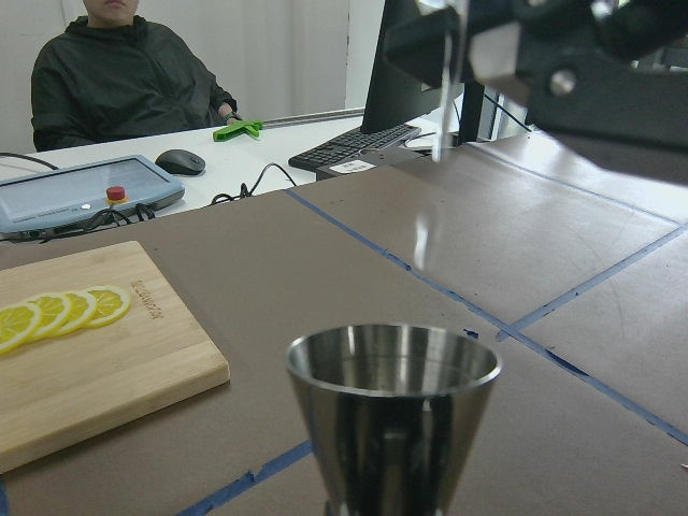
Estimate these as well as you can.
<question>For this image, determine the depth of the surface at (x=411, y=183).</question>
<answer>About 77.5 cm.</answer>
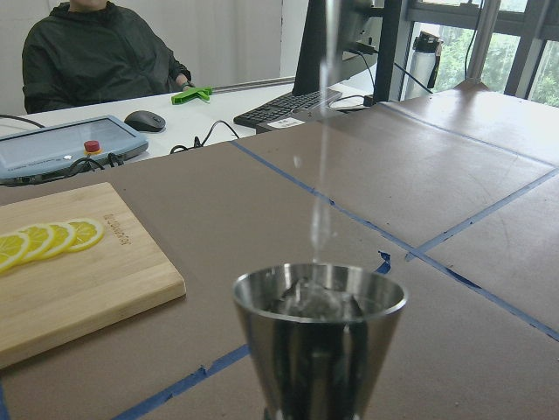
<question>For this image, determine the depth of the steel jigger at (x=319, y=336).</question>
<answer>About 12.8 cm.</answer>
